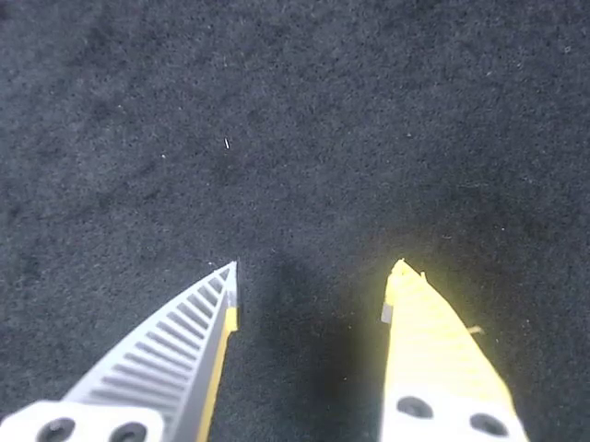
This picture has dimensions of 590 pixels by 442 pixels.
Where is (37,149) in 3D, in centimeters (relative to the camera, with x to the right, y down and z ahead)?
(-8.1, -2.2, 13.8)

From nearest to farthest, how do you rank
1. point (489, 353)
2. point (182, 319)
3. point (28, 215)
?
point (182, 319)
point (28, 215)
point (489, 353)

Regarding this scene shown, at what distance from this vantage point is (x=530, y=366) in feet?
0.531

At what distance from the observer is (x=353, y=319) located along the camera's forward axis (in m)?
0.153

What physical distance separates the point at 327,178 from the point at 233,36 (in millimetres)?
57

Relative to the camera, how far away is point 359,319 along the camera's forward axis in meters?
0.153

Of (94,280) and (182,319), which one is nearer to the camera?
(182,319)

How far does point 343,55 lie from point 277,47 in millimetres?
23

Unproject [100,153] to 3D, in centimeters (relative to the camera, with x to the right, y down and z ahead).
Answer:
(-6.1, -2.1, 14.0)

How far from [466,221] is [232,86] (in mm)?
97

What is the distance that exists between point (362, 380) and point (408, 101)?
4.04 inches

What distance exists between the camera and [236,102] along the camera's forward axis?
0.470 ft

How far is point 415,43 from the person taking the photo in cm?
14.8

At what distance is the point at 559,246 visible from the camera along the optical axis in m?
0.160

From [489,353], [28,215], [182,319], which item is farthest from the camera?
[489,353]

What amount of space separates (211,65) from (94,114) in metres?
0.042

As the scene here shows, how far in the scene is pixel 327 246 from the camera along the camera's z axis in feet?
0.491

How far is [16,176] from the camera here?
0.453 feet

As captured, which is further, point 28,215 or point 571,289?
point 571,289

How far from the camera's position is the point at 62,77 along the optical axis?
0.450 feet

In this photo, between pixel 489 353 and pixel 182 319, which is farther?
pixel 489 353

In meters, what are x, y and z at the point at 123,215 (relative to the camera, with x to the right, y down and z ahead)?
(-0.054, 0.000, 0.143)
